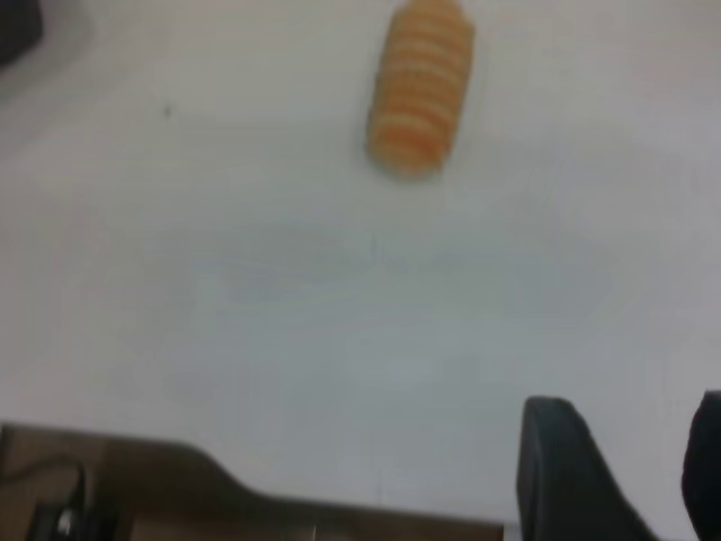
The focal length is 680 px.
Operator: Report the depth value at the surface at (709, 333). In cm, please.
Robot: Around 43 cm.
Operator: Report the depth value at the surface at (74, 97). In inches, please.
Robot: The surface at (74, 97) sits about 21 in away.
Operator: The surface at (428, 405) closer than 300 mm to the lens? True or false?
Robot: False.
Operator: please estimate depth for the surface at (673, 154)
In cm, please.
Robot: Its depth is about 48 cm.
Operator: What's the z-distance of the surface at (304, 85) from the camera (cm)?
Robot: 52 cm or so.
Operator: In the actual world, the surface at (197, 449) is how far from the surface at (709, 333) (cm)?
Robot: Looks like 32 cm.
